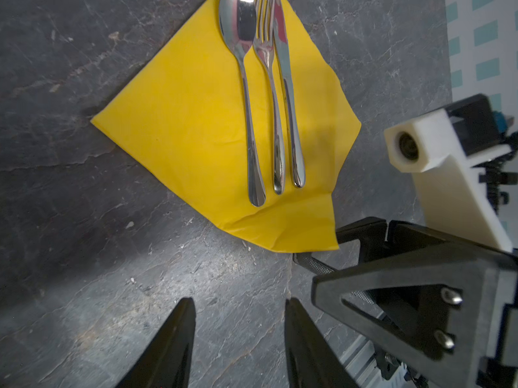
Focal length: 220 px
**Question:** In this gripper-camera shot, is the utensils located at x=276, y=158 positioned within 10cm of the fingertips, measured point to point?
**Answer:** No.

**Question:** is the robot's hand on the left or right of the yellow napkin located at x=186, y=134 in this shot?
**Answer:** right

